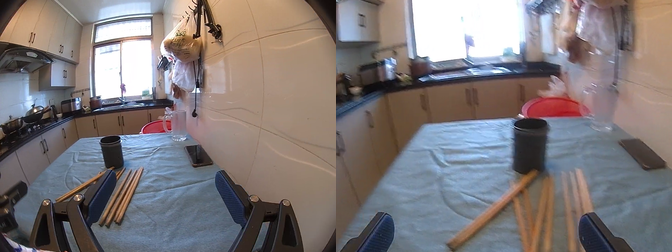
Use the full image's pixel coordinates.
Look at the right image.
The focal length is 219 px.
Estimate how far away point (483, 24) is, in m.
1.97
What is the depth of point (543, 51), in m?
1.85
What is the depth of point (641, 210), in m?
0.31
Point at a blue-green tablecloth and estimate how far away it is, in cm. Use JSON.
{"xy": [436, 184], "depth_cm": 44.0}
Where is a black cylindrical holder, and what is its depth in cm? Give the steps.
Location: (530, 149)
Edge pixels: (512, 146), (546, 146)
Span in the image = 546 - 512 = 34 px
Actual span ~ 6.9 cm
Distance = focal length * actual span / span in the image = 219 * 6.9 / 34 = 44.4 cm
